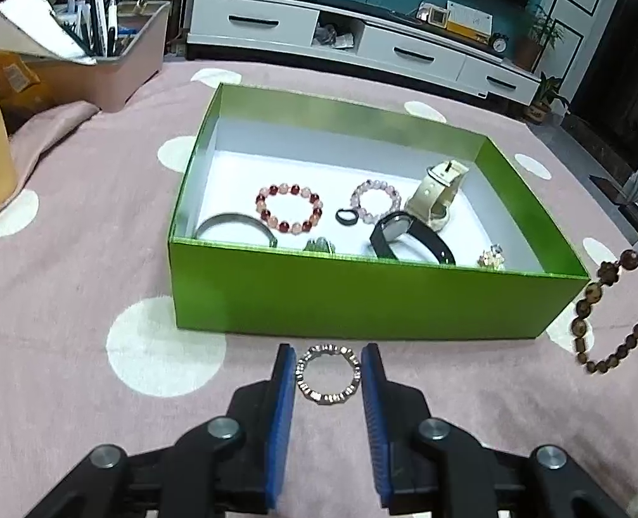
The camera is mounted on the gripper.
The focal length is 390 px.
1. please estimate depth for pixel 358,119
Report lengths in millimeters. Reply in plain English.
In this image, the depth of pixel 358,119 is roughly 346 mm.
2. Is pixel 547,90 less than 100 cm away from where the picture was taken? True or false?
False
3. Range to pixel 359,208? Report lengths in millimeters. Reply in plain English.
Relative to the camera, pixel 359,208 sits at a depth of 335 mm.
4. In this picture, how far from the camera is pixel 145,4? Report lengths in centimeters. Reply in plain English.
From where the picture was taken, pixel 145,4 is about 38.2 cm away.
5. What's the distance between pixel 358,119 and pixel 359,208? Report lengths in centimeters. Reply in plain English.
The vector from pixel 358,119 to pixel 359,208 has a length of 8.7 cm.
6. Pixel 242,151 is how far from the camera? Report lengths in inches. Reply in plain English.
Pixel 242,151 sits 14.1 in from the camera.
